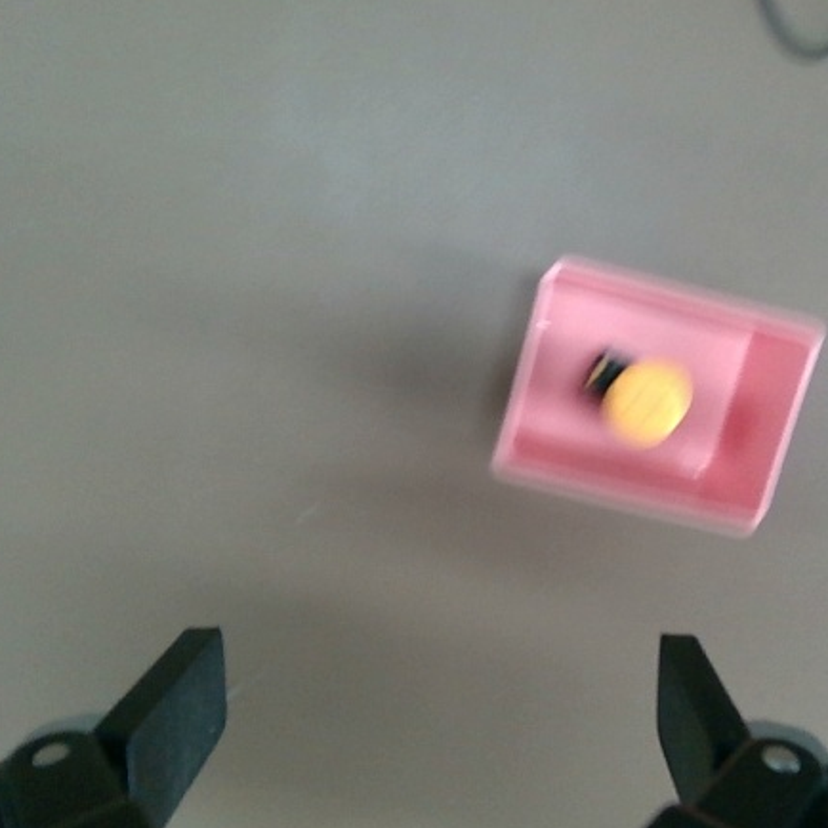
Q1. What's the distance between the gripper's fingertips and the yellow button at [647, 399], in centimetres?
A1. 22.0 centimetres

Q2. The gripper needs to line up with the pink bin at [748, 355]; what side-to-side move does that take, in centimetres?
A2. right by 15.9 centimetres

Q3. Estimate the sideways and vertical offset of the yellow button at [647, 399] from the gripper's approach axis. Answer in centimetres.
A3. right by 8.6 centimetres, up by 2.8 centimetres

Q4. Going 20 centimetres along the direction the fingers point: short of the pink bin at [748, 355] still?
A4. yes

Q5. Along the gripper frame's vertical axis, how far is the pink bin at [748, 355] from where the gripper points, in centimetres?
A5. up by 4.4 centimetres

